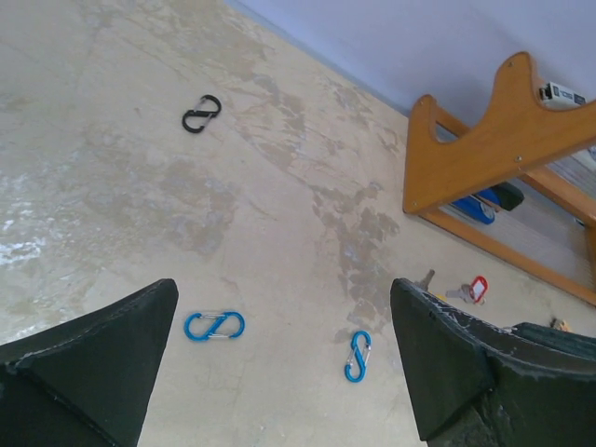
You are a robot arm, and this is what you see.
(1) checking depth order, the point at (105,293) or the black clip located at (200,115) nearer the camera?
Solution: The point at (105,293).
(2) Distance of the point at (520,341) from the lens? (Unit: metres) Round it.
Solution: 0.08 m.
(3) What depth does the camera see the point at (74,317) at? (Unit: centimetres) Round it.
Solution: 26 cm.
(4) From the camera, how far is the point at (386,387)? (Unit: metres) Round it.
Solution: 0.38 m.
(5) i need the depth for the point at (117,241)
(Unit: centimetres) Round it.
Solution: 29 cm.
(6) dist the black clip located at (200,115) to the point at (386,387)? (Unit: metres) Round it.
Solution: 0.34 m.
